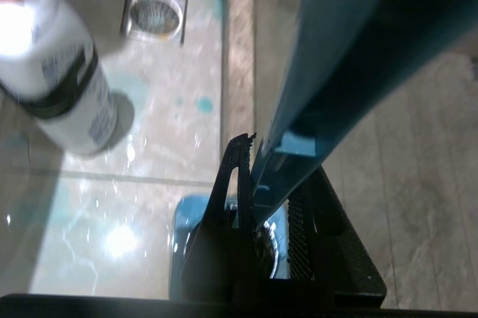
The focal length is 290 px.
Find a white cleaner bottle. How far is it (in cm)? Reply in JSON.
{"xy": [28, 35], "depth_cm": 21.1}
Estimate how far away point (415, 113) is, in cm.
56.4
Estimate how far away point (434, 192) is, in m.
0.508
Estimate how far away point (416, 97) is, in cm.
58.0
